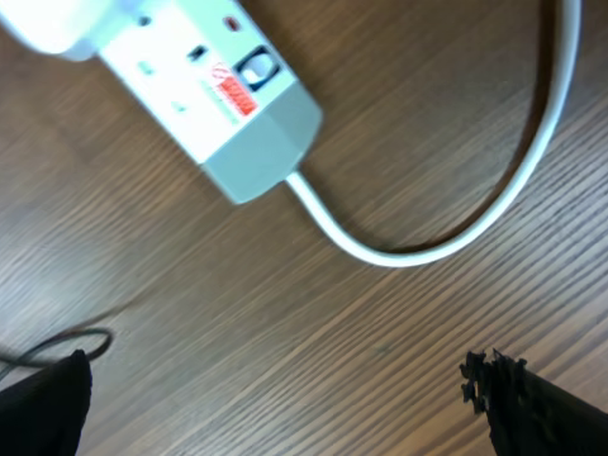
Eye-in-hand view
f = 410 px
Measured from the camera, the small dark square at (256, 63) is 0.200 m away.
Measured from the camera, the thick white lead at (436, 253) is 0.255 m away.
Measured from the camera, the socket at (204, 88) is 0.198 m away.
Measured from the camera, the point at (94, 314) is 0.245 m away.
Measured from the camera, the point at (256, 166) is 0.211 m away.
